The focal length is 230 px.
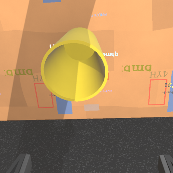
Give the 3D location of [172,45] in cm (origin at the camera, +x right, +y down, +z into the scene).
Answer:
(11.0, -5.2, 29.8)

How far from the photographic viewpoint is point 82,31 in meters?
0.265

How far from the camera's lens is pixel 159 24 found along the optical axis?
28.6 cm

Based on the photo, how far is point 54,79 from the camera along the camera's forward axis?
0.821 ft

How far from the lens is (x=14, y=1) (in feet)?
0.918

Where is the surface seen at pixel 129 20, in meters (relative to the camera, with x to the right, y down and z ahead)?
(0.052, -0.080, 0.286)

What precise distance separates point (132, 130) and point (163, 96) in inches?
17.55

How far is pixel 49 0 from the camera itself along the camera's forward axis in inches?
10.94

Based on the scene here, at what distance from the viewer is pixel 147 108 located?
0.345 metres

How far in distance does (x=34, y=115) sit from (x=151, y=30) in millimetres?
207

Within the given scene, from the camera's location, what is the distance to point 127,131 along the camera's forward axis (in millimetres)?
756

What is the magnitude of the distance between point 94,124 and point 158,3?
57.1cm

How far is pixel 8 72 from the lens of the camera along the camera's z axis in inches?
12.82

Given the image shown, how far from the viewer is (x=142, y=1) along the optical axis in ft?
0.901

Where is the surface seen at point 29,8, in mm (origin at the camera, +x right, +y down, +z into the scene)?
(-70, -96, 283)
